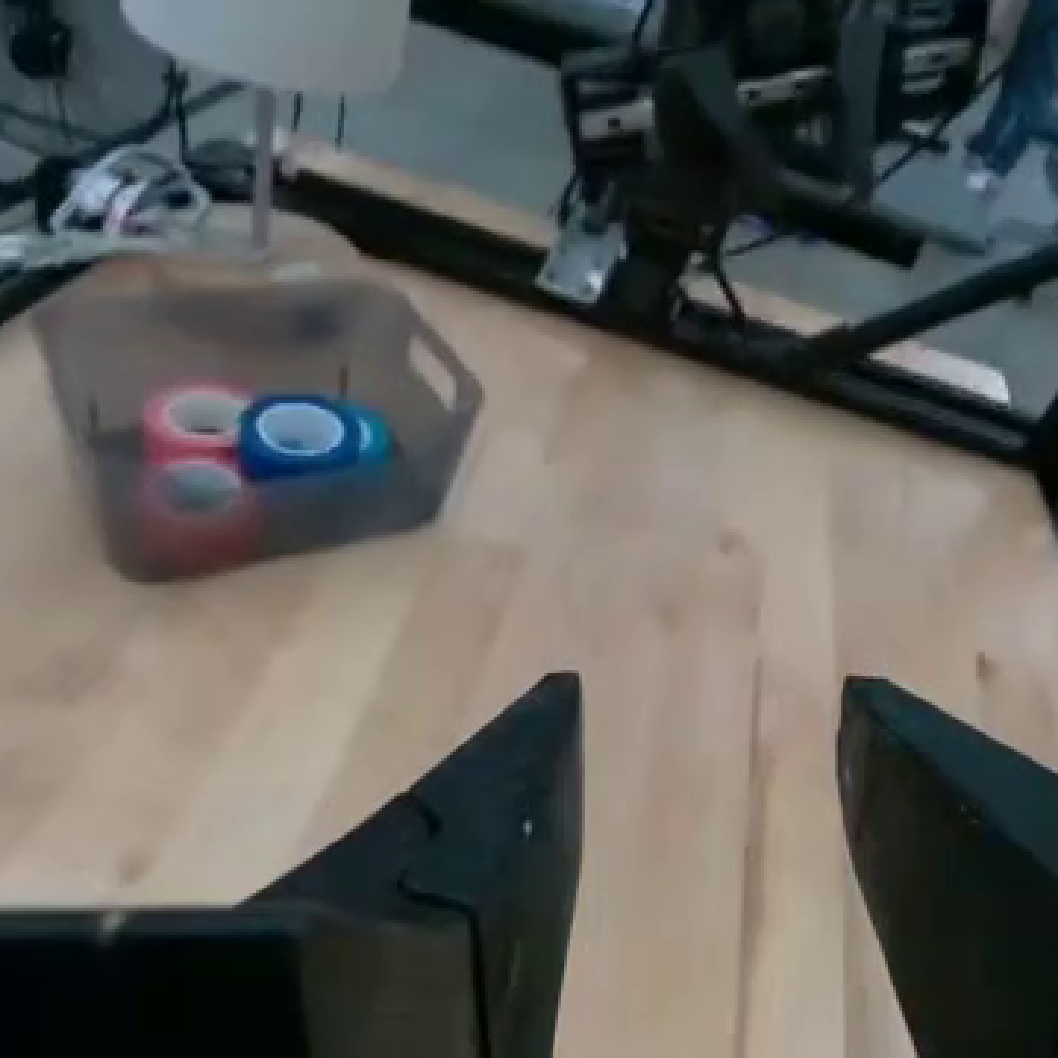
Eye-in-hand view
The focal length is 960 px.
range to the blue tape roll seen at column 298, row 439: 488 mm
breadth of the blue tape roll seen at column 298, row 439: 59 mm
